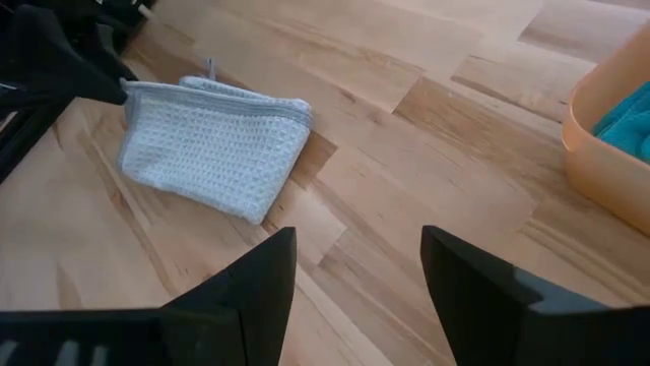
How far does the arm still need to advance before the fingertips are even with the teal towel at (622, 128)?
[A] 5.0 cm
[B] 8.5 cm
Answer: A
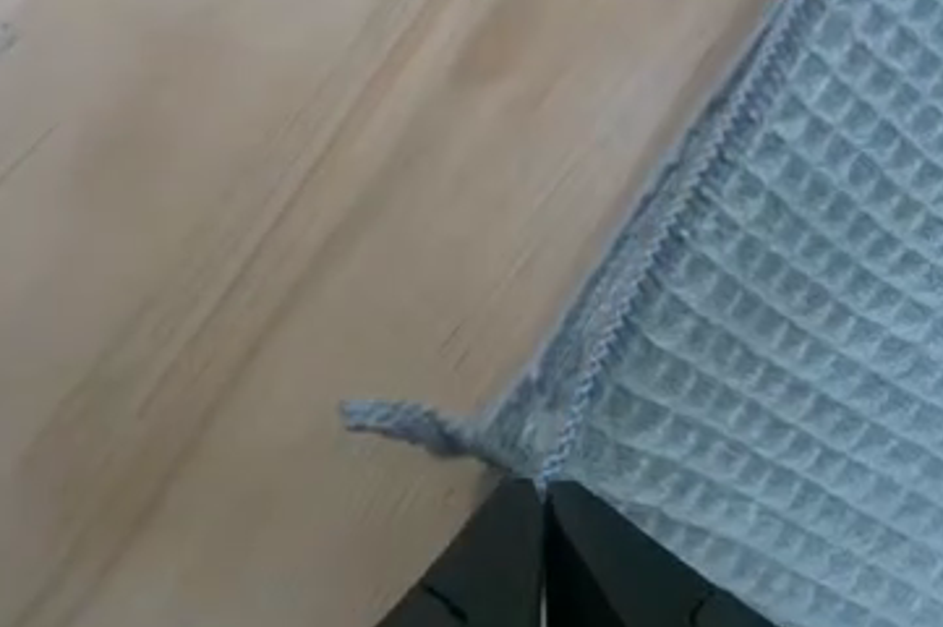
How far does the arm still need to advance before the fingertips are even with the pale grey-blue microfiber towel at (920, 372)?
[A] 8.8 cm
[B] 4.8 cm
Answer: B
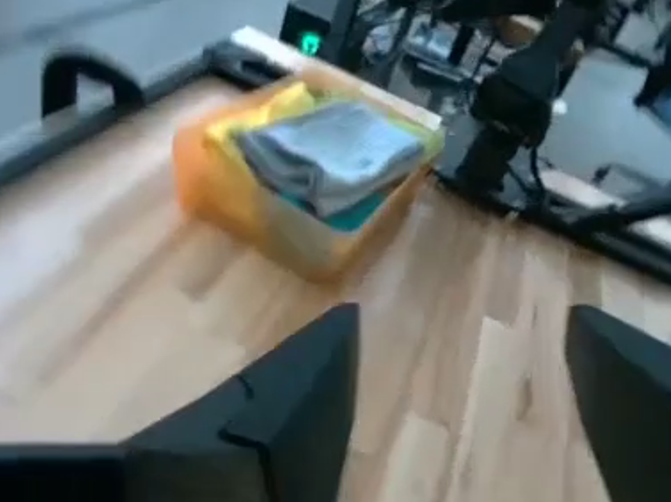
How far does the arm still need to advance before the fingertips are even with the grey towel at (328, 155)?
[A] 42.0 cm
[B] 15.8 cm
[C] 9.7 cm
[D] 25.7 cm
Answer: A
